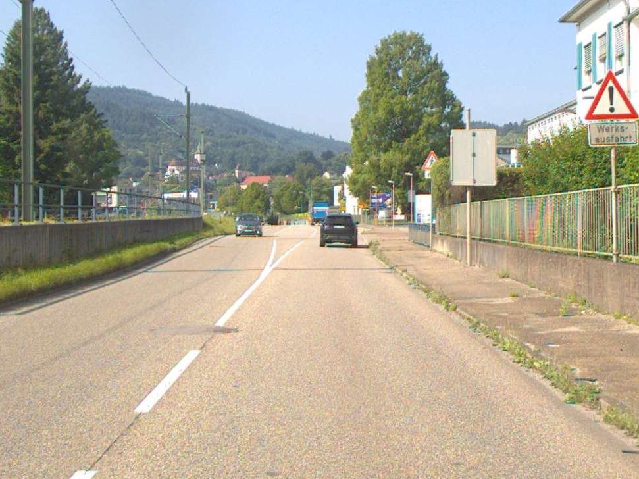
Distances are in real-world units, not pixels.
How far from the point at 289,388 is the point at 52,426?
101 inches

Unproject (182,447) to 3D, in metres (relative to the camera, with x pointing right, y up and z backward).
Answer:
(-0.93, -1.35, -7.29)

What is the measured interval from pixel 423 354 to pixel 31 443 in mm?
5883

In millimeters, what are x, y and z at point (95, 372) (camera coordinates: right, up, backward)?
(-2236, -1261, -10725)

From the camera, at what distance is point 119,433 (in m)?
7.57

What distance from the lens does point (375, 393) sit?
31.2ft

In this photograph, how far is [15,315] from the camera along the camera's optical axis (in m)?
16.8

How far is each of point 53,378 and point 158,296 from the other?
1057cm

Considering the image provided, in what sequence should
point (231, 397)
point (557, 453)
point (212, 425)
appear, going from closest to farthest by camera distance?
point (557, 453), point (212, 425), point (231, 397)

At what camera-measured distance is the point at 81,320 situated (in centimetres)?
1604

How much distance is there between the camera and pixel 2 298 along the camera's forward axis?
1748 cm

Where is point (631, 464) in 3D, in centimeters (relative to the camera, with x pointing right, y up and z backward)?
(199, -137, -675)

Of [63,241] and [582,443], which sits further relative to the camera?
[63,241]

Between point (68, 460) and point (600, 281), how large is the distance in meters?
11.5

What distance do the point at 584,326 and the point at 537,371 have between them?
386 centimetres

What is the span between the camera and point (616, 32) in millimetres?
33882

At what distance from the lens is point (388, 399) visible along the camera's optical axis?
917cm

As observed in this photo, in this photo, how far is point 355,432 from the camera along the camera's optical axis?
7.78 m

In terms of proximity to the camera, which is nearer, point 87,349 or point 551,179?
point 87,349

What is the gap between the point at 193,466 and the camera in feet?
21.7

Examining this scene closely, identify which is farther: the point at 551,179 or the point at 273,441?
the point at 551,179

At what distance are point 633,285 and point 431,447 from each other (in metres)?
8.32

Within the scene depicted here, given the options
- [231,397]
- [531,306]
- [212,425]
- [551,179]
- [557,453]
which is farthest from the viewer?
[551,179]
